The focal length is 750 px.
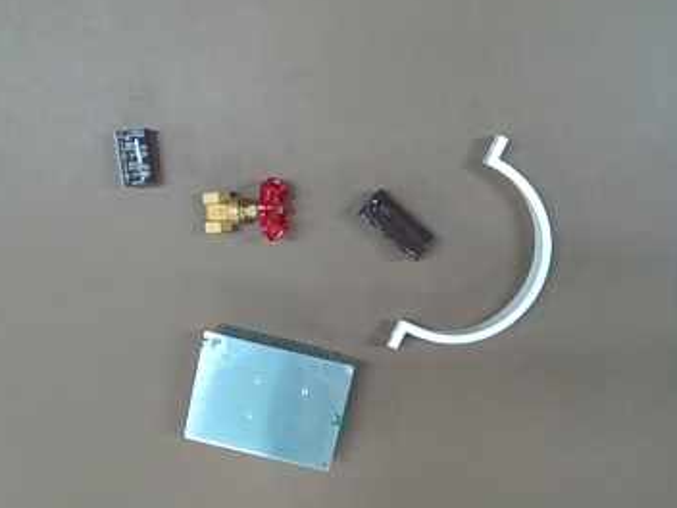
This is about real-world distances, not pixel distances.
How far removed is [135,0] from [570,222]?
412 mm

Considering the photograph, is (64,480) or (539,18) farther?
(64,480)

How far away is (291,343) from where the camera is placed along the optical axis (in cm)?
66.2

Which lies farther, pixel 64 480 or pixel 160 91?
pixel 64 480

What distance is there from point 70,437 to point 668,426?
54.3 centimetres

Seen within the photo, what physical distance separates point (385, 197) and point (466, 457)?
247mm

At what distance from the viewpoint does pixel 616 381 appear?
0.663 meters

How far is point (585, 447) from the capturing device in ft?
2.202

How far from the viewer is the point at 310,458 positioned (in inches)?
25.19

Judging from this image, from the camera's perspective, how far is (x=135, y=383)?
668 mm

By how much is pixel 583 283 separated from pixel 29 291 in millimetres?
490

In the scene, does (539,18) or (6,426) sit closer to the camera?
(539,18)

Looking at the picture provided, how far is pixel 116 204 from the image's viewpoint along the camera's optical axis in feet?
2.125

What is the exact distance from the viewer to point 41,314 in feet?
2.169

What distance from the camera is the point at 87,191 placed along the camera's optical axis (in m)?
0.646

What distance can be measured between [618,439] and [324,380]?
272 millimetres

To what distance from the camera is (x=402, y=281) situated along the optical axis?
0.654m

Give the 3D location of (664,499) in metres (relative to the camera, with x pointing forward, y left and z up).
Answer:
(0.677, -0.295, -0.222)

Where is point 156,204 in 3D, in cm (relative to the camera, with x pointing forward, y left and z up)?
(64.7, 15.9, 4.3)

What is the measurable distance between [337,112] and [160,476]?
368 millimetres

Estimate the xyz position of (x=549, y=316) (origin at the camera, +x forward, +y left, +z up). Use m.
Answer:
(0.656, -0.183, -0.055)
